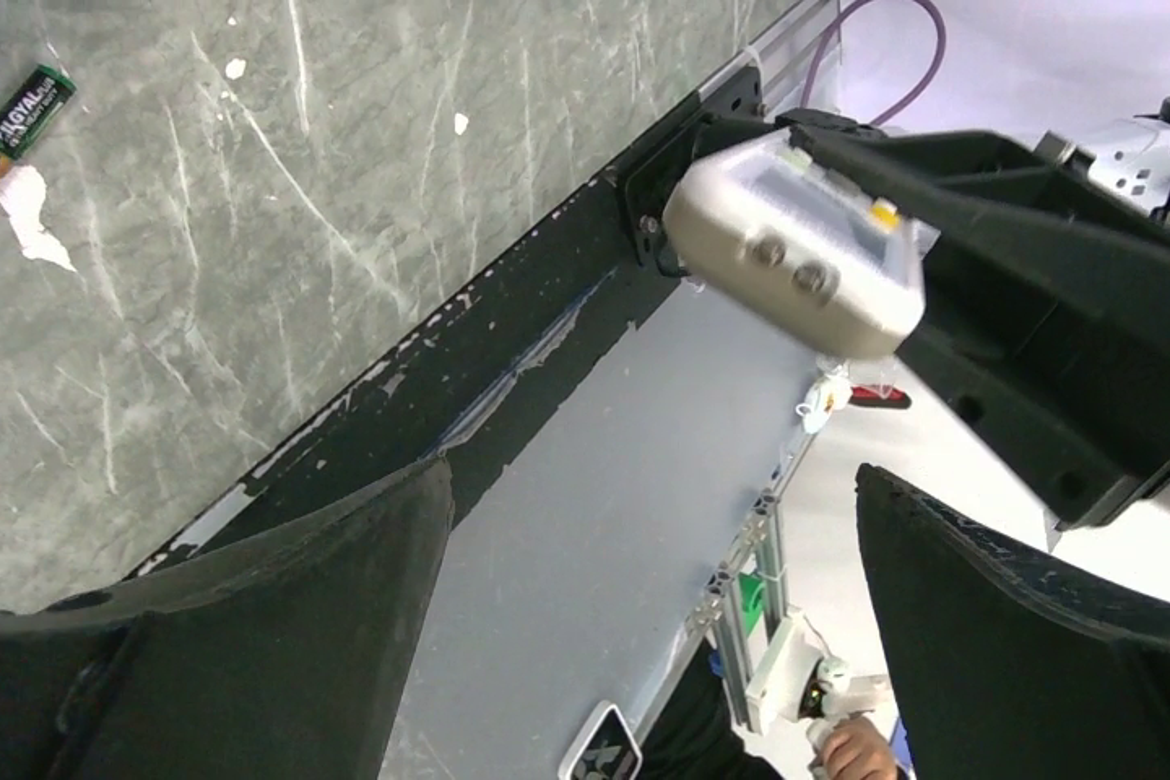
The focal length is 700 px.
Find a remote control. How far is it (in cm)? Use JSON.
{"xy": [797, 260], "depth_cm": 11.7}
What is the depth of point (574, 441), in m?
0.493
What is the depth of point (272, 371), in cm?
29.4
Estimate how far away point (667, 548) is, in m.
0.678
